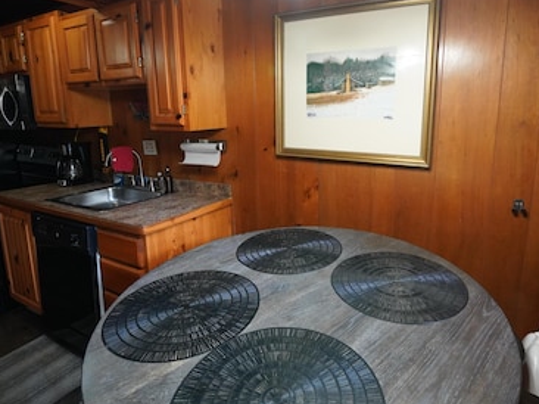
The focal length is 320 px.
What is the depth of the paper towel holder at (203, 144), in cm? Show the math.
Edge pixels: (180, 145), (225, 145)
Real size ≈ 29.6 cm
Size in the image = 225 - 180 = 45 px
Depth = focal length × real size / size in the image = 320 × 29.6 / 45 = 210.5 cm
